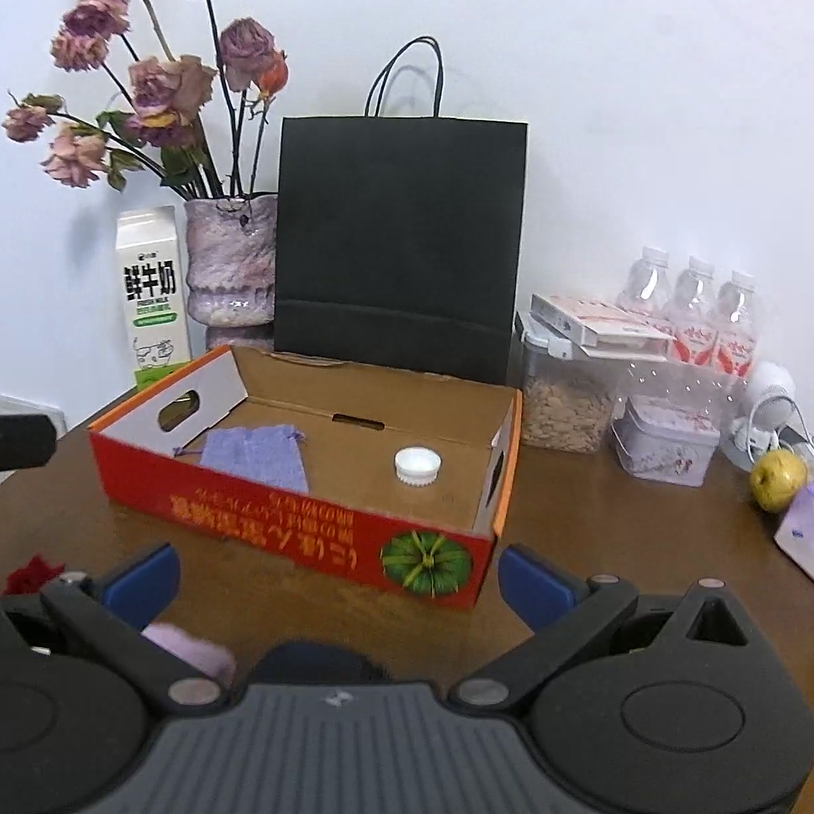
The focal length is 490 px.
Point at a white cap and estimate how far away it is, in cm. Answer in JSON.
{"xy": [417, 467], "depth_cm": 42.9}
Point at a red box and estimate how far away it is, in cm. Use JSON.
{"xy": [425, 541], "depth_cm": 28.6}
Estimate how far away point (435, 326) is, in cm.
47.3
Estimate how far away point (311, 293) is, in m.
0.505
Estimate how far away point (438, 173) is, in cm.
40.5
